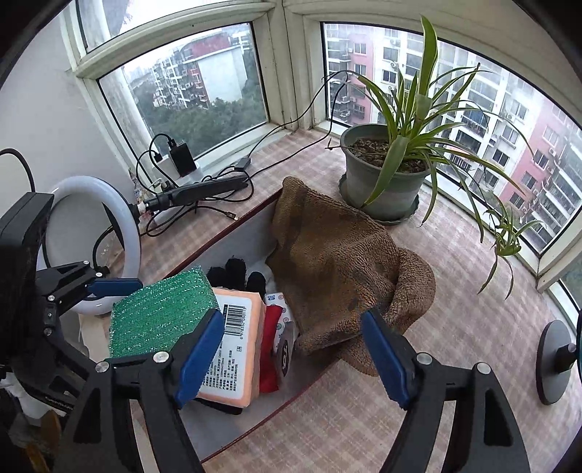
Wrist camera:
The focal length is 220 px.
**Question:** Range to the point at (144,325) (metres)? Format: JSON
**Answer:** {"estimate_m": 0.15}

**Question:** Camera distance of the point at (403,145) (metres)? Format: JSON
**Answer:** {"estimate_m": 0.20}

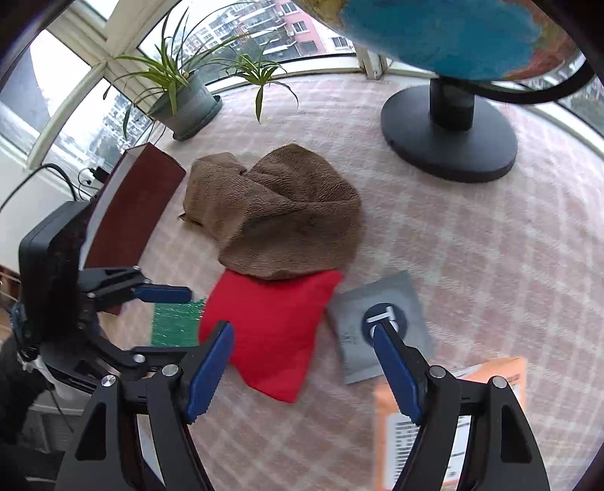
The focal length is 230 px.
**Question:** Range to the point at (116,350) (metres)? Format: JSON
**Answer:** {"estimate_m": 0.12}

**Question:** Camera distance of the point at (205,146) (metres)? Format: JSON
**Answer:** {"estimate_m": 0.38}

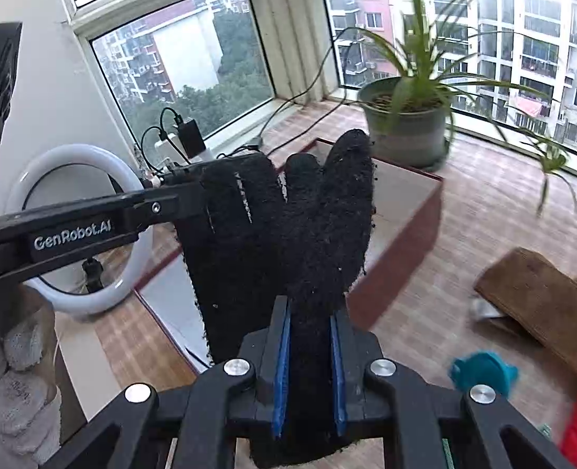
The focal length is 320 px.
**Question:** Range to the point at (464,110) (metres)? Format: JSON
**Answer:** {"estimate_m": 0.53}

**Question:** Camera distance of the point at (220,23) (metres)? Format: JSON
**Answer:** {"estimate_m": 0.56}

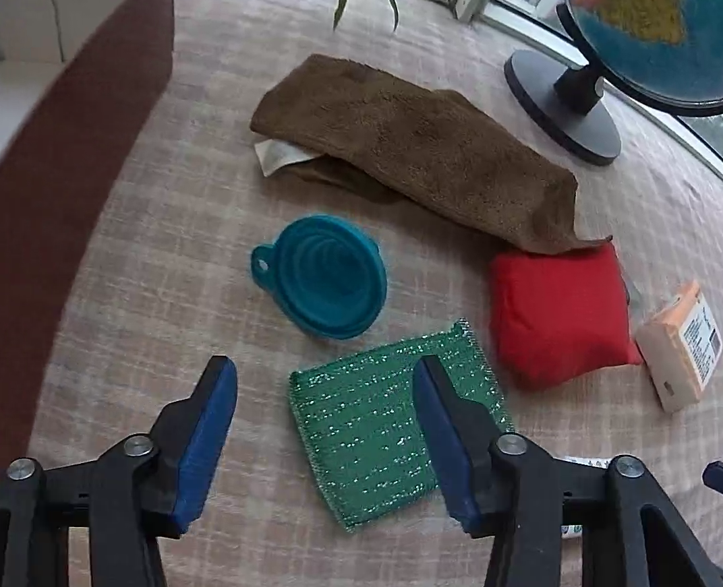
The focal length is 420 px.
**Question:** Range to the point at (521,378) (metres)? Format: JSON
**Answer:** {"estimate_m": 0.23}

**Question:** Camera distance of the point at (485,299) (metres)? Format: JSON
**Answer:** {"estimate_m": 0.27}

